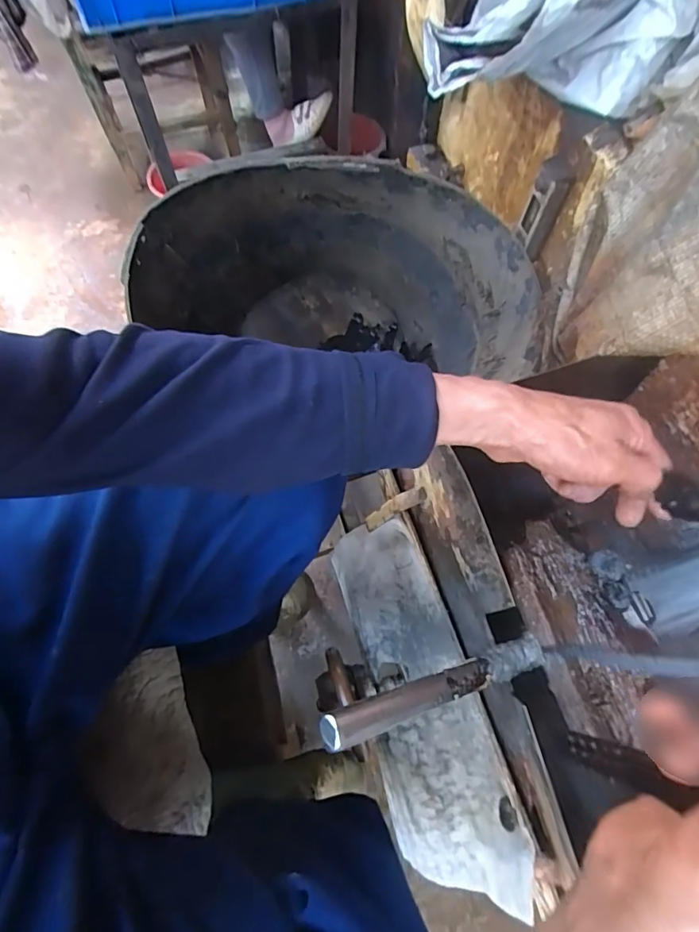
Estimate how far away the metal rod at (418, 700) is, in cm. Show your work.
Endpoints: (320, 736), (541, 646)
Physical size ≈ 14.9 cm
Apparent size = sqrt((541 - 320)^2 + (736 - 646)^2) = 239 px
Focal length ≈ 490 px
Depth = focal length * physical size / apparent size = 490 * 14.9 / 239 = 30.5 cm
